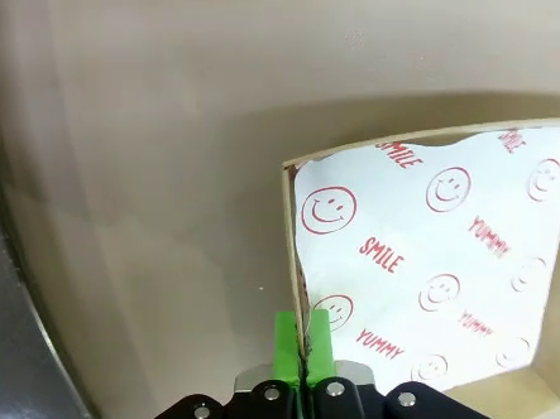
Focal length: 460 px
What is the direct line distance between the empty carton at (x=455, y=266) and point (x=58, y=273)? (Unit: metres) 0.158 m
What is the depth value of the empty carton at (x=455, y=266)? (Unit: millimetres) 172 mm
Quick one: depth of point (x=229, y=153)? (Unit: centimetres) 15.0 cm
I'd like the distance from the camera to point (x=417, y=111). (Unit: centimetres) 14.6 cm
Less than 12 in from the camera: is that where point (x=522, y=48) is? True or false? True
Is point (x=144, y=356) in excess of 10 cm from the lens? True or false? True
